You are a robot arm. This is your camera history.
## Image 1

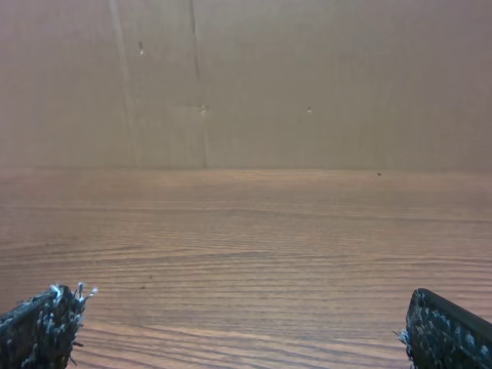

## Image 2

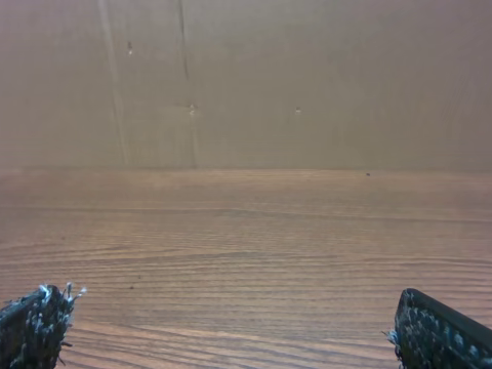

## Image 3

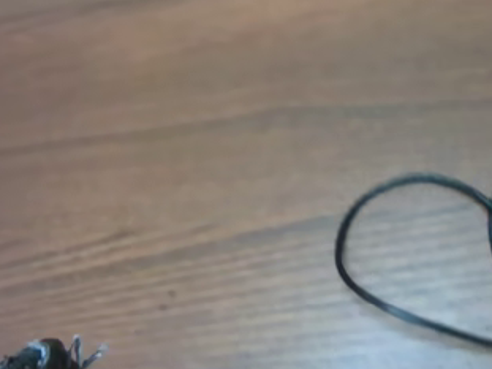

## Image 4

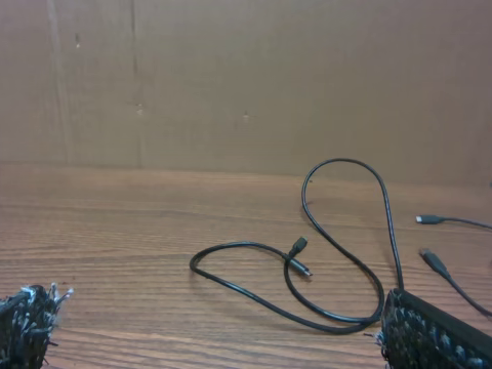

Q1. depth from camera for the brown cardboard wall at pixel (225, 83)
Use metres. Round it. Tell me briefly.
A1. Somewhere near 0.57 m.

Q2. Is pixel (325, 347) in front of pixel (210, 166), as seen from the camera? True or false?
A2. True

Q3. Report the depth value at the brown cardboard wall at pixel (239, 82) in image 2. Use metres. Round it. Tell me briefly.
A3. 0.58 m, roughly.

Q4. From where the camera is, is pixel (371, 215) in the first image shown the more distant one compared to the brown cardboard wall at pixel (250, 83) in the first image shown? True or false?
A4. False

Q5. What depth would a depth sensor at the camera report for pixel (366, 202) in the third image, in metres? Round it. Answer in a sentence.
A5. The depth is 0.38 m.

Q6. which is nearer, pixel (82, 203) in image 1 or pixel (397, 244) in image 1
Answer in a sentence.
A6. Pixel (397, 244) in image 1 is closest.

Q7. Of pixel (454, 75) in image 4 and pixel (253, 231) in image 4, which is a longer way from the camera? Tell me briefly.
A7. Pixel (454, 75) in image 4.

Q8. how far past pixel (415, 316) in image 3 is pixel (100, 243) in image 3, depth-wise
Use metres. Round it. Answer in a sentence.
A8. Pixel (100, 243) in image 3 is farther by 0.11 m.

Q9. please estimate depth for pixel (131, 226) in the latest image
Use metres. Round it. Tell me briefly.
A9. Depth: 0.45 m.

